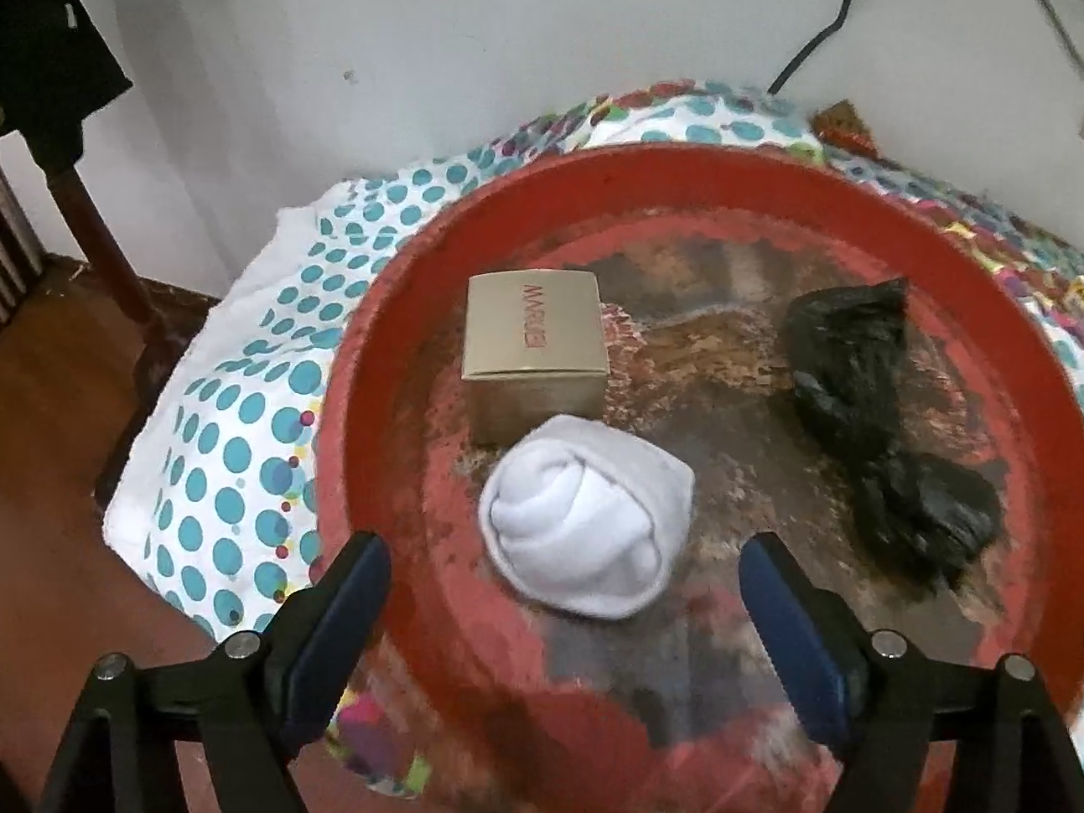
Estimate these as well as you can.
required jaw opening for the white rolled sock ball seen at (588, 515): 5.5cm
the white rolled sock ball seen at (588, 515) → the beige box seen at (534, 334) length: 6.0cm
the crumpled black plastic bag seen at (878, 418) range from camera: 15.1cm
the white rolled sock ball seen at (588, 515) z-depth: 12.4cm
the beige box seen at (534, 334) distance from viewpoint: 15.7cm
